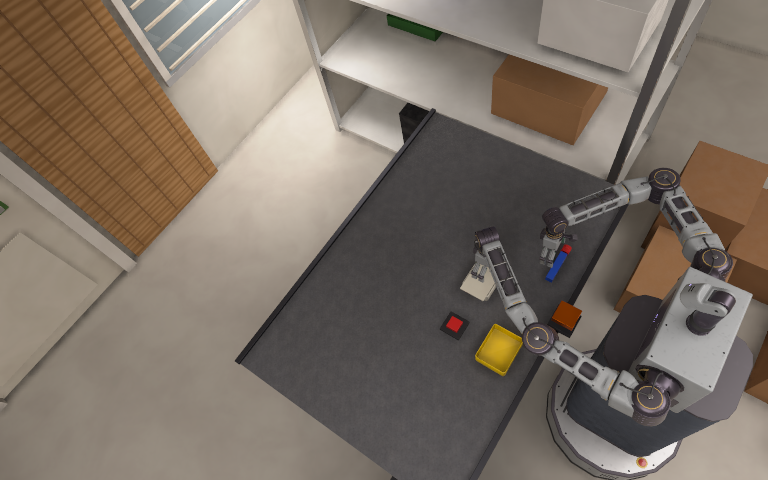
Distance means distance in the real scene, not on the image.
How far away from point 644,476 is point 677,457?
23.5 cm

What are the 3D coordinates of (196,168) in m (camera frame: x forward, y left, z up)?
(3.691, 1.305, 0.498)

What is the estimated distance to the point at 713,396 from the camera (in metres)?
1.674

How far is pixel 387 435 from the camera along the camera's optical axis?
6.590 ft

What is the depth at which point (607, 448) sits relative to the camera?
7.916 feet

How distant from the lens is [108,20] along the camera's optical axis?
107.18 inches

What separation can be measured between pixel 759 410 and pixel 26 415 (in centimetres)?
404.0

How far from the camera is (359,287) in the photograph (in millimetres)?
2324

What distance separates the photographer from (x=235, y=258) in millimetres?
3496

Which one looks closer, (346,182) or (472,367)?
(472,367)

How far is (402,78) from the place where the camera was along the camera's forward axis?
3.182 meters

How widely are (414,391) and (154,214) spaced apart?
7.726 ft

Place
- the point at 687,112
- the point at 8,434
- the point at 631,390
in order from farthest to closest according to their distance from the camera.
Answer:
the point at 687,112 > the point at 8,434 > the point at 631,390

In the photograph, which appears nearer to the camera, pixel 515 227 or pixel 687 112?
pixel 515 227

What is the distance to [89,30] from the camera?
2.665m

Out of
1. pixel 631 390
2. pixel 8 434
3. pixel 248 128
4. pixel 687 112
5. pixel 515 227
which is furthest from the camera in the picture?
pixel 248 128

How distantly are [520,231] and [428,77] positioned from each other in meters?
1.278

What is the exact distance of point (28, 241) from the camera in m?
2.877

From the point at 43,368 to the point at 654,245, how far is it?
367.8 cm

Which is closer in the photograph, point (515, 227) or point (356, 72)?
point (515, 227)

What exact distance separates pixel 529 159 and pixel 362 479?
181.9cm

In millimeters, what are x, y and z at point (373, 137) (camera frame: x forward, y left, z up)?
(3746, 74, 724)

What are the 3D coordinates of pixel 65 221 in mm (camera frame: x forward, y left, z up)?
(2996, 1799, 105)
